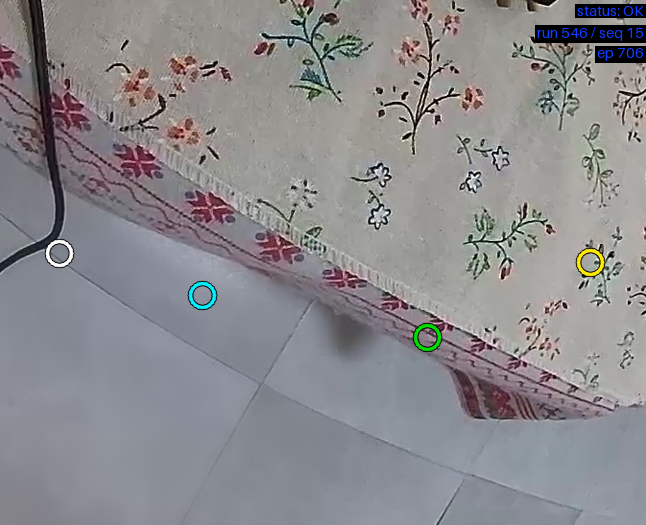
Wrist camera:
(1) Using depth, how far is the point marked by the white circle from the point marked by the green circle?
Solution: About 29.6 centimetres apart.
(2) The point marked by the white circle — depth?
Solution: It's about 42.0 centimetres away.
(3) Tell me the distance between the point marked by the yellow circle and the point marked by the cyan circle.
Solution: I'd say 30.7 centimetres.
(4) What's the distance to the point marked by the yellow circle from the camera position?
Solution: I'd say 28.6 centimetres.
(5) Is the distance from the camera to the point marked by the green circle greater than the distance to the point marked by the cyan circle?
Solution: no
